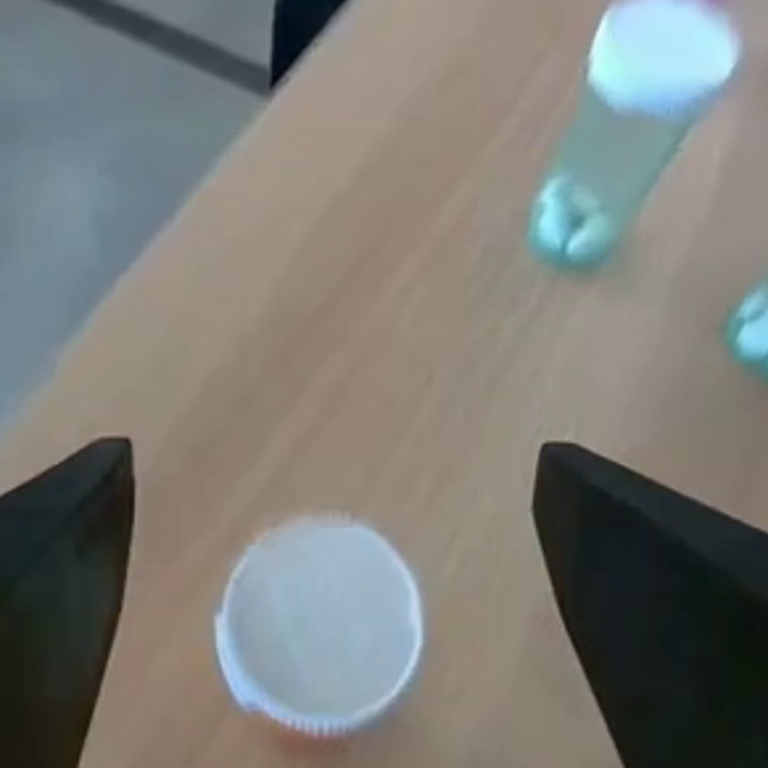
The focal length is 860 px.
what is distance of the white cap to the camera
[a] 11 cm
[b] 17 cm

a

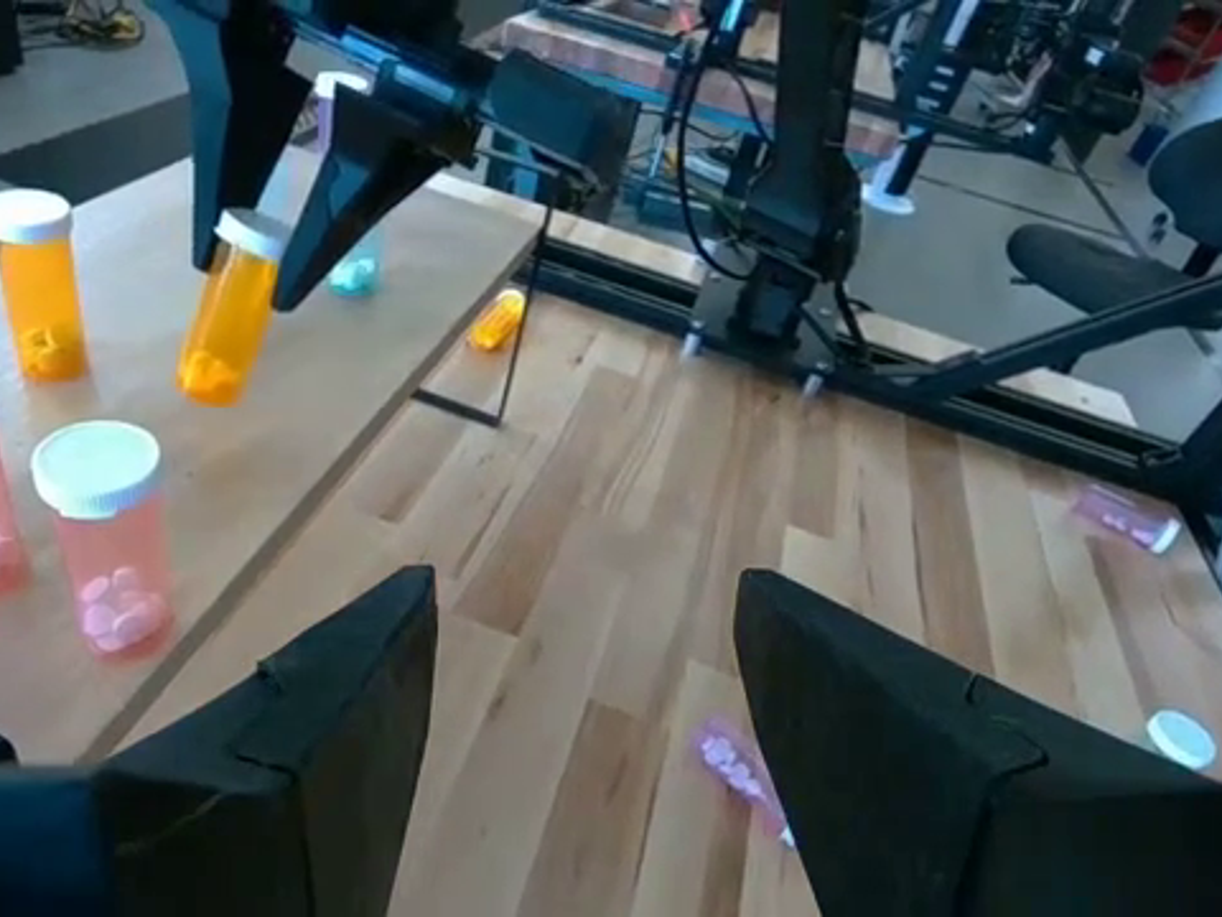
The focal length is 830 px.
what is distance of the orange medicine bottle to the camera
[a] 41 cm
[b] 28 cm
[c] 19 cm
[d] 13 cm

b

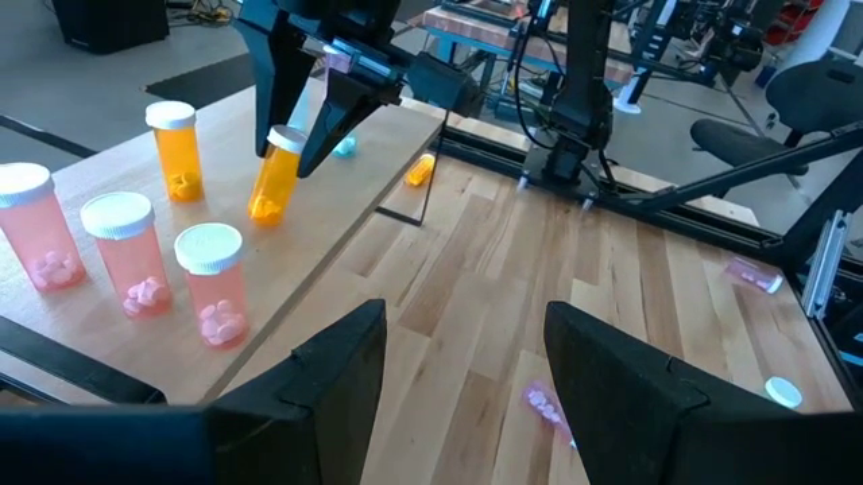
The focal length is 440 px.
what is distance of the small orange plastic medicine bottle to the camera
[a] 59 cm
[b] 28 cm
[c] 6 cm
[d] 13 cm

b

